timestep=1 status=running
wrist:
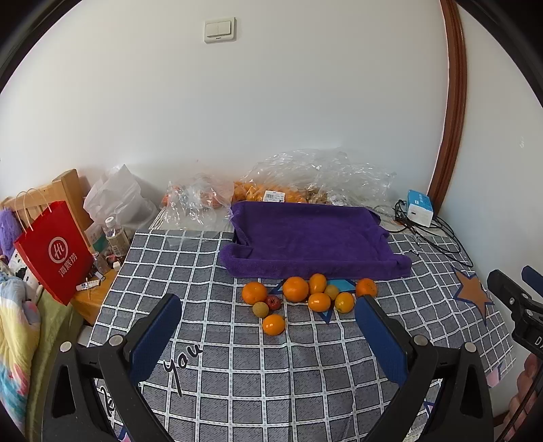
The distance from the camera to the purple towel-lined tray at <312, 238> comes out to 458 mm.
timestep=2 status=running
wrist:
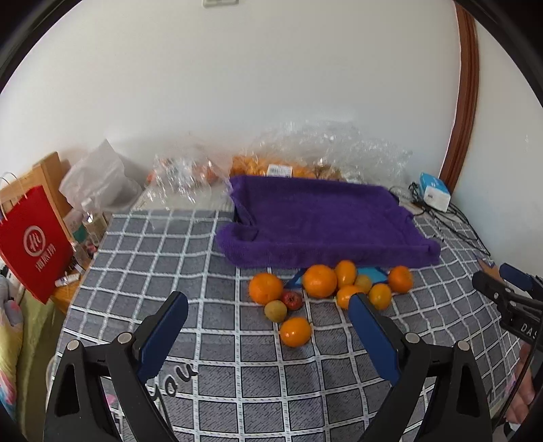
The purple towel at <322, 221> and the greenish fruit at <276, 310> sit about 203 mm from each other.
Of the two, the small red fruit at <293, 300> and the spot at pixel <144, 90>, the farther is the spot at pixel <144, 90>.
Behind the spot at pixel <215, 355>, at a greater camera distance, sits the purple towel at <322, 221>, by 179 mm.
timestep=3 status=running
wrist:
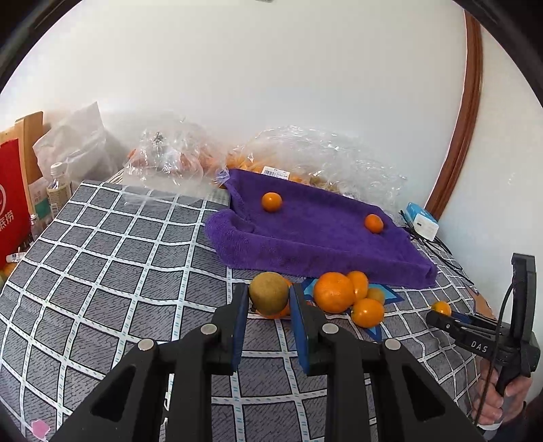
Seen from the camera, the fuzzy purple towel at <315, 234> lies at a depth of 307 mm.
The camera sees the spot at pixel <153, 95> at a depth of 378 mm.
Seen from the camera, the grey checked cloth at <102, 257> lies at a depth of 161 mm.
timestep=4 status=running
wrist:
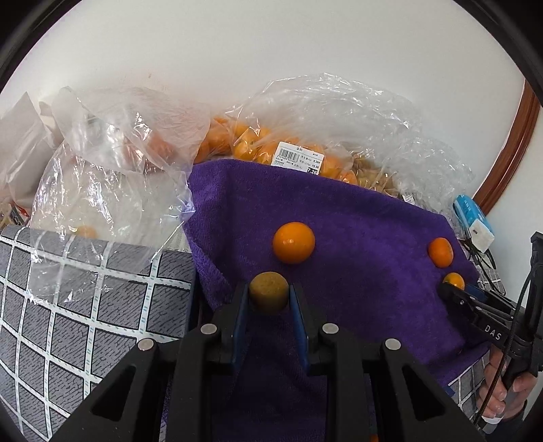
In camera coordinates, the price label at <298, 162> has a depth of 233 mm.
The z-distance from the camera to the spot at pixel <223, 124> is 239 mm.
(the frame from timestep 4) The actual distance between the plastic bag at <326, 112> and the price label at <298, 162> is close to 95 mm.
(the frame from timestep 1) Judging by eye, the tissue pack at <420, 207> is 512 mm from the camera.
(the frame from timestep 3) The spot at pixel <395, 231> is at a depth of 360 mm.
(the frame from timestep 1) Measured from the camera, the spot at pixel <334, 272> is 362 mm away.
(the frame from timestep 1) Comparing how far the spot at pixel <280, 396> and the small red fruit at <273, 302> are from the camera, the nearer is the spot at pixel <280, 396>.
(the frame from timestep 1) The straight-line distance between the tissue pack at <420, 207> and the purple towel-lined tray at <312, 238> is 381 mm.
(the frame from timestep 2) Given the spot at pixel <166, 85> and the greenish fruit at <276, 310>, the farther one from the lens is the spot at pixel <166, 85>.
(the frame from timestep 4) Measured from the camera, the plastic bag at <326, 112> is 244 mm away.
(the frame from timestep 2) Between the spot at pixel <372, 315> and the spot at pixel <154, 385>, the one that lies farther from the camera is the spot at pixel <154, 385>.
